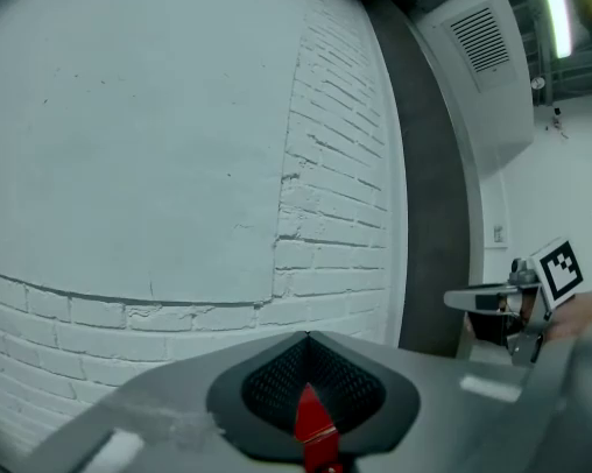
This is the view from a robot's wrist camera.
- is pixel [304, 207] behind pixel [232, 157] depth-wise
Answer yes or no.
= yes
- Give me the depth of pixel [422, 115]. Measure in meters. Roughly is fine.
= 0.48
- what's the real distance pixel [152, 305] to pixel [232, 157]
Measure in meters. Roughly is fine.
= 0.30
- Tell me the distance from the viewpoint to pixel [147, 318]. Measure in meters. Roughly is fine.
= 0.23
